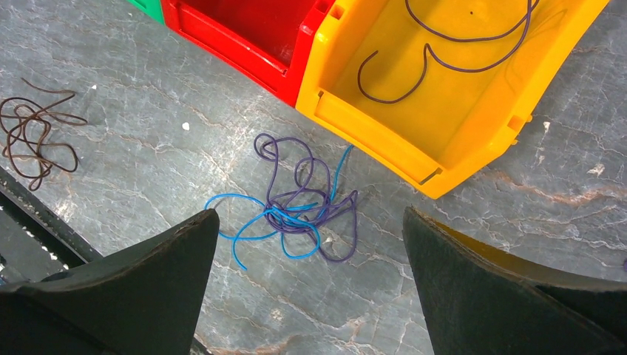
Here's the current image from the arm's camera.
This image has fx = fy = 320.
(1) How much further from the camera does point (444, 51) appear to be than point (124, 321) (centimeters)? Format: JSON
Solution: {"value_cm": 16.5}
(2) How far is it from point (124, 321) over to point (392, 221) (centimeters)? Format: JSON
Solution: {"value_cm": 21.2}
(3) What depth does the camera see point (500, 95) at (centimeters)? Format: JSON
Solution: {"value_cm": 19.7}
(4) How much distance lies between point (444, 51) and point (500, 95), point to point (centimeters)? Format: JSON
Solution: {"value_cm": 6.4}
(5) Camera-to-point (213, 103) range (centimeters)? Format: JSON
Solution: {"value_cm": 27.5}
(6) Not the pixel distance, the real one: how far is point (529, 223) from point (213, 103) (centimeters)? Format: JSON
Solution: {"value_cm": 27.3}
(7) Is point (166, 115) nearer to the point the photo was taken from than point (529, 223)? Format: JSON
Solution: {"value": false}
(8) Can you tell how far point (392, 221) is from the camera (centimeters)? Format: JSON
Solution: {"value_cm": 25.8}
